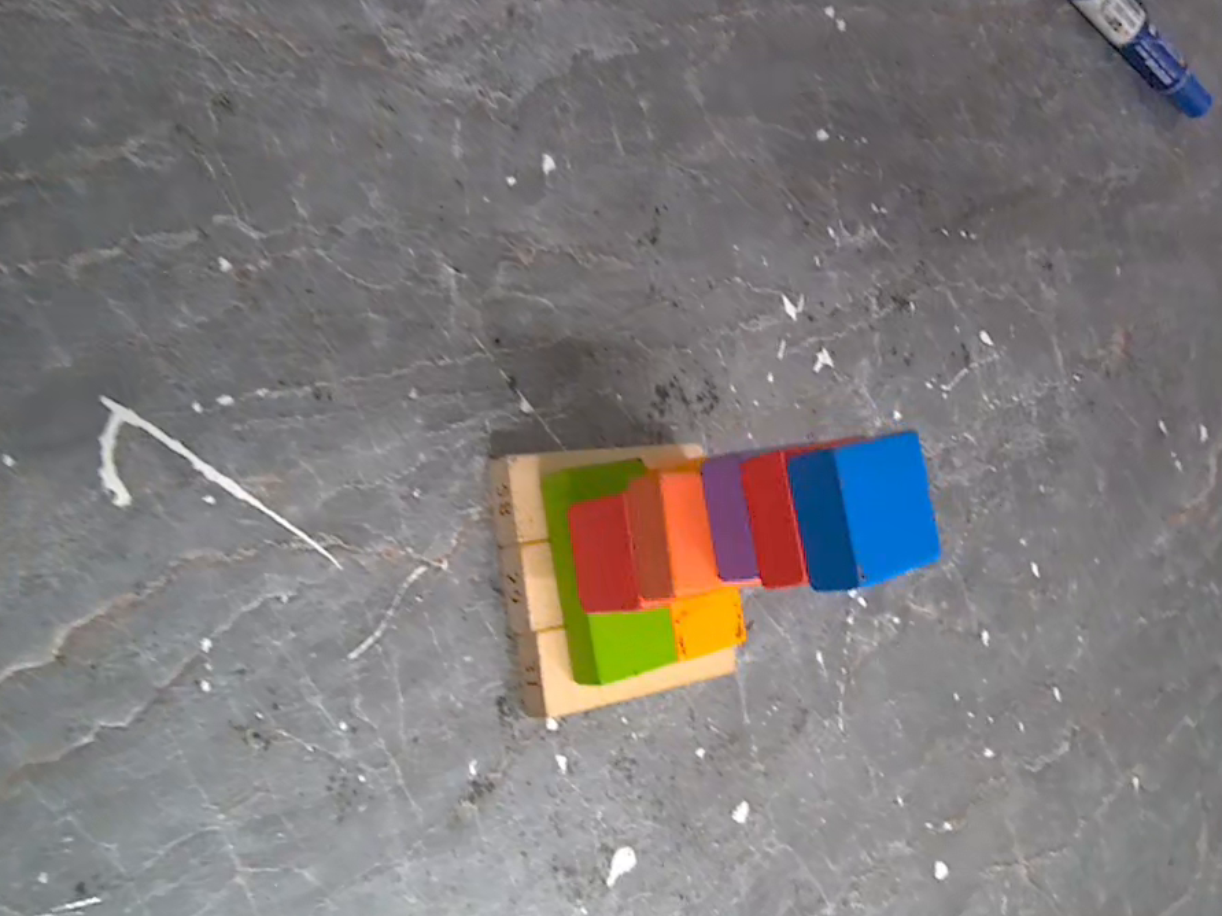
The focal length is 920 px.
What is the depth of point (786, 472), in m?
0.213
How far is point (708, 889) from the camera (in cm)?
31.7
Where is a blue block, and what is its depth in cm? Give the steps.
Location: (864, 498)
Edges: (799, 526), (931, 500)
Apparent size = sqrt((931 - 799)^2 + (526 - 500)^2) = 135 px
Actual size: about 3.2 cm
Depth = focal length * actual size / apparent size = 920 * 3.2 / 135 = 21.8 cm
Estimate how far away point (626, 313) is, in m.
0.319
